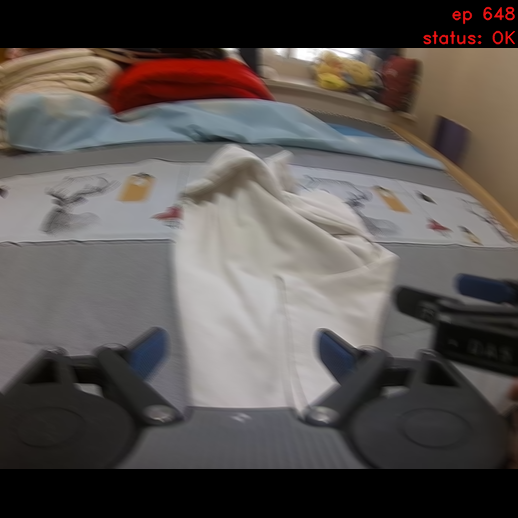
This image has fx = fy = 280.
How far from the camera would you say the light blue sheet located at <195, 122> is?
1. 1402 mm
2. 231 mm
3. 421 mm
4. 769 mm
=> 4
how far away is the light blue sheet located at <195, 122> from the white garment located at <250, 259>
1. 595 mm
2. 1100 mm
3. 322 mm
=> 1
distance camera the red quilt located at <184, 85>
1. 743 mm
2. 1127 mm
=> 1
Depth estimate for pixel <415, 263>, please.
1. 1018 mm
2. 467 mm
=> 2
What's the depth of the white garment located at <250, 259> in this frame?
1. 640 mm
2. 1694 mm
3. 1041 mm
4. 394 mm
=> 4
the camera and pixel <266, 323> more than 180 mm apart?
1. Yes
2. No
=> 1
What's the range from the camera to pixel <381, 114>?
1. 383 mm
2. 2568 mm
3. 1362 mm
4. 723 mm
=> 3
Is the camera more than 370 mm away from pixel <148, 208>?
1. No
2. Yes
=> 2
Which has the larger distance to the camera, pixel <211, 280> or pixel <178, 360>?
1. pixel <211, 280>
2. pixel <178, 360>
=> 1
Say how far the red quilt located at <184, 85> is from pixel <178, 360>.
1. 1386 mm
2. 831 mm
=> 2
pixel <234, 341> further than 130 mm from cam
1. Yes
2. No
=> 1
